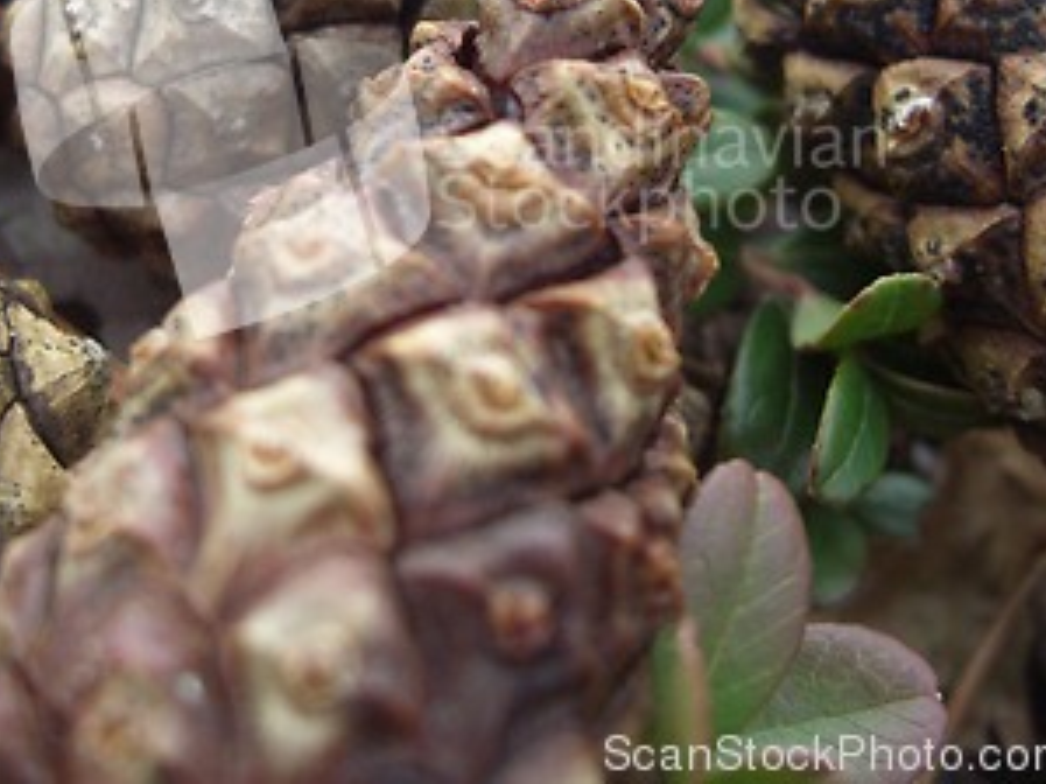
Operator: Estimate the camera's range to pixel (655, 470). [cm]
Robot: Maybe 11.3cm.
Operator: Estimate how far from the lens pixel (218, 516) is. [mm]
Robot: Depth: 106mm.
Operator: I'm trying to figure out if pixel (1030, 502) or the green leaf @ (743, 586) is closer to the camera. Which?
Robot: The green leaf @ (743, 586) is the nearer one.
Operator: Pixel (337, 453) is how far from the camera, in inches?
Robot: Roughly 4.2in from the viewpoint.
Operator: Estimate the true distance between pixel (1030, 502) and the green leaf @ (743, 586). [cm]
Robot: It's about 4.0cm.
